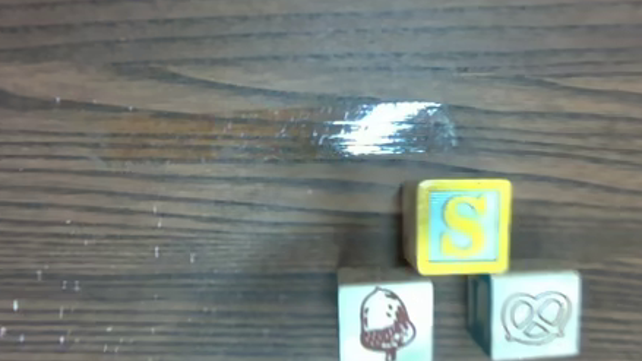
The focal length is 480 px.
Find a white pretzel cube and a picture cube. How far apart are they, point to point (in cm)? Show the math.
White pretzel cube: pixel (522, 309), depth: about 15.5 cm
Picture cube: pixel (455, 209), depth: about 15.0 cm
Difference across the image: about 3.9 cm
Depth difference = 15.5 - 15.0 = 0.5 cm
Distance = sqrt(difference across the image^2 + depth difference^2) = sqrt(3.9^2 + 0.5^2) = 3.9 cm
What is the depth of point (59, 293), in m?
0.170
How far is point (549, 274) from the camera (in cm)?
15.6
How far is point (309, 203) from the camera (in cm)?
17.5
